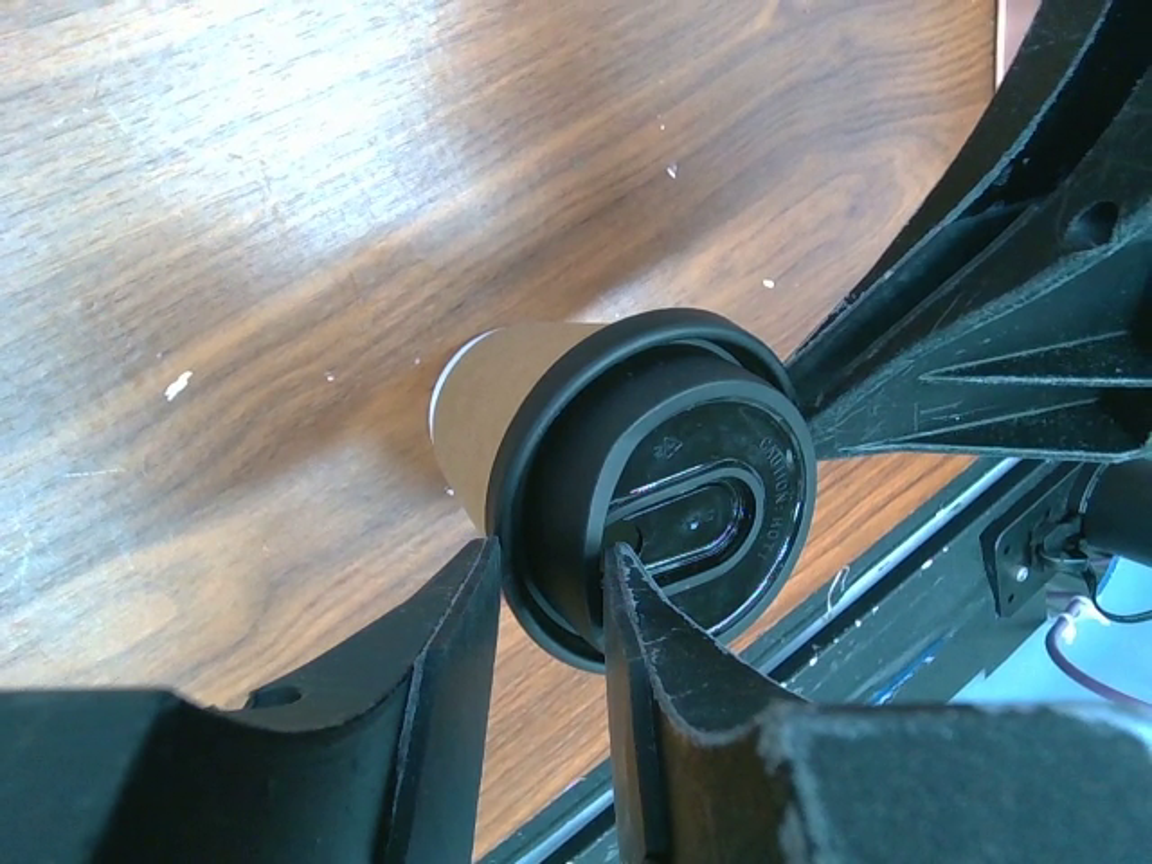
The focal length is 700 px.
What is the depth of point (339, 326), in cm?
20.8
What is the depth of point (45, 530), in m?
0.19
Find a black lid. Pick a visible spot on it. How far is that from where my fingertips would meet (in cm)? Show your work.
Where the fingertips would meet: at (548, 553), depth ~ 14.8 cm
Black lid: at (661, 440), depth ~ 14.5 cm
Forward = object depth - fingertip depth = 14.5 - 14.8 = -0.3 cm
Right of the fingertips ~ 2.3 cm
Down from the fingertips ~ -2.4 cm
Straight-line distance = sqrt(forward**2 + right**2 + down**2) = sqrt((-0.3)**2 + 2.3**2 + (-2.4)**2) = 3.3 cm
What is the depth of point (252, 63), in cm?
18.0
